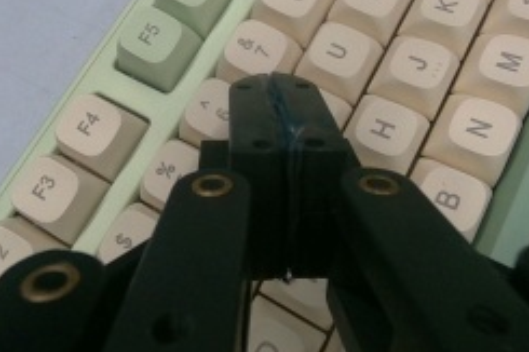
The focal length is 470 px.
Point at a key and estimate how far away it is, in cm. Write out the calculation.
Position in the image: (57, 193)
Edges: (23, 171), (89, 215)
Apparent size = √((89 - 23)² + (215 - 171)²) = 79 px
True size ≈ 1.9 cm
Depth = focal length · true size / apparent size = 470 · 1.9 / 79 = 11.3 cm
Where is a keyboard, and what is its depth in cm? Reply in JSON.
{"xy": [480, 9], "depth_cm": 11.9}
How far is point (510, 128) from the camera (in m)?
0.105
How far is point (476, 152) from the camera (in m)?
0.104
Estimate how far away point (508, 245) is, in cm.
9.8
